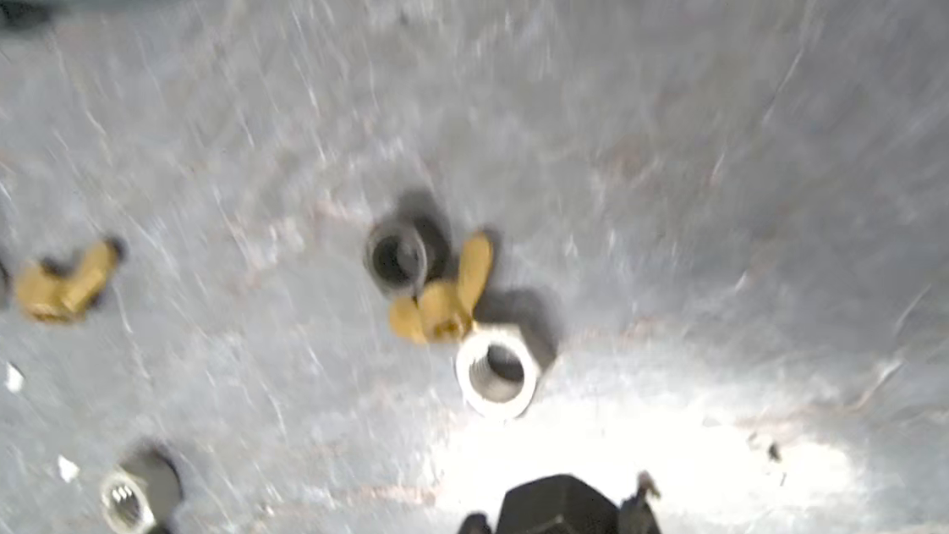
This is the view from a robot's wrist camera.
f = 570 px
Toward the brass wing nut located at (55, 296), the silver nut located at (139, 494) must move in the image in this vertical direction: up.
the silver nut located at (139, 494) is the destination; in depth from the camera, the black nut located at (557, 519) goes farther
In the image, the brass wing nut located at (55, 296) is, relative to the black nut located at (557, 519), on the left.
To sit at the horizontal centre of the frame, the silver nut located at (139, 494) should move right.
In this shot, the vertical image direction of the black nut located at (557, 519) with respect to the brass wing nut located at (55, 296) is down.
Compared with the black nut located at (557, 519), the brass wing nut located at (55, 296) is, in distance from the camera, farther.
